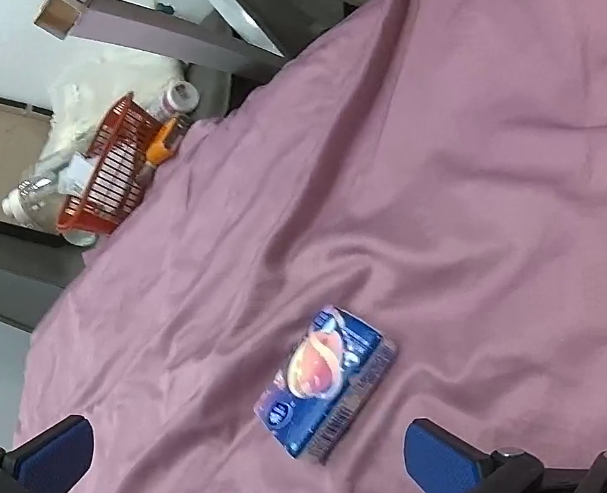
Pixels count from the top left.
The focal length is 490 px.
> In this picture, how far from the camera is pixel [43, 307]?
58.4 inches.
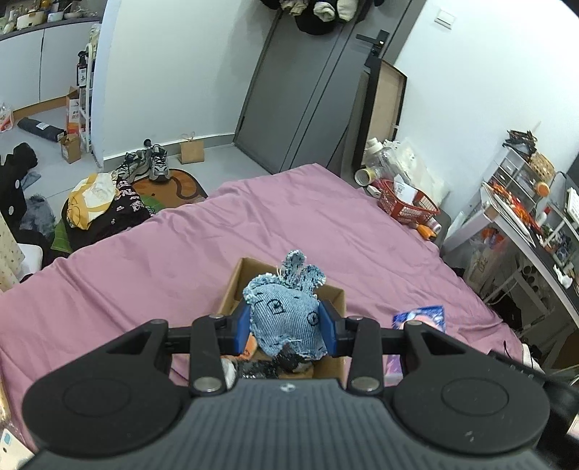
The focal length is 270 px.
> In this picture, how far from the camera is pixel [81, 296]?
11.9 inches.
